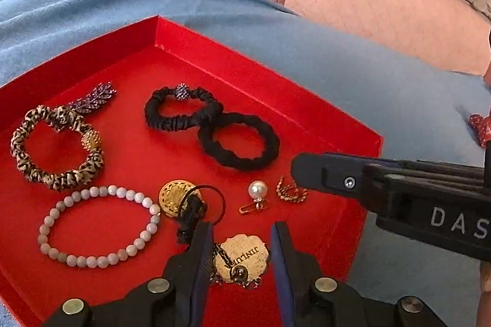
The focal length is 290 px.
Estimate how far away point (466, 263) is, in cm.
18.7
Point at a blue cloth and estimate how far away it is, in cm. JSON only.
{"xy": [384, 78], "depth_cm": 37.4}
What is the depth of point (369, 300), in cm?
7.3
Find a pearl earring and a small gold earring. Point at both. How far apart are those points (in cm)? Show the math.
Pearl earring: at (256, 192), depth ≈ 17.5 cm
Small gold earring: at (288, 191), depth ≈ 19.0 cm
Gap in the image plane ≈ 2.3 cm
Depth gap = 19.0 − 17.5 = 1.5 cm
Straight-line distance = √(gap in the image plane² + depth gap²) = √(2.3² + 1.5²) = 2.7 cm
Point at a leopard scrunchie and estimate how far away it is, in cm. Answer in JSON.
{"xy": [57, 148], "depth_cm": 16.0}
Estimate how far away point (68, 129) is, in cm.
17.2
